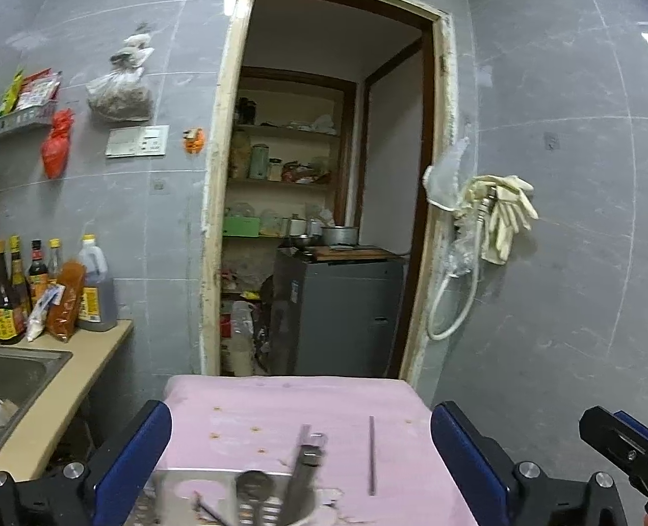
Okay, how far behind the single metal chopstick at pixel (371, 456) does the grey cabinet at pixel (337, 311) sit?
Approximately 0.936 metres
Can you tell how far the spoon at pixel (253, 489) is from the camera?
Approximately 0.199 metres
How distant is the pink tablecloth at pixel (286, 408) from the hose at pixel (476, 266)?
Approximately 0.694 metres
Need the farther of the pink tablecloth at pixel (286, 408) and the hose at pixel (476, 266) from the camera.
The hose
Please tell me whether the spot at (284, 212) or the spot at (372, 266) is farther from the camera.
The spot at (284, 212)
